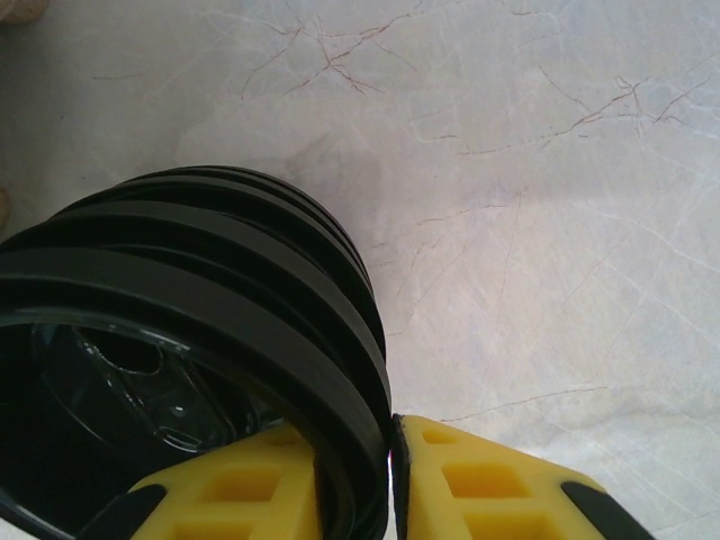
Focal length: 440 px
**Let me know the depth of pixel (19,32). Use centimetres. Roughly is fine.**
13 cm

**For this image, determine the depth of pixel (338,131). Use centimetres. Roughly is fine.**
14 cm

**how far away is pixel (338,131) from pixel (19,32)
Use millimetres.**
99 mm

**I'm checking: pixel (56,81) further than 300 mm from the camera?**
no

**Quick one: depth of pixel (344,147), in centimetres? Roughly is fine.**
14 cm

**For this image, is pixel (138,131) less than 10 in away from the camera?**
yes

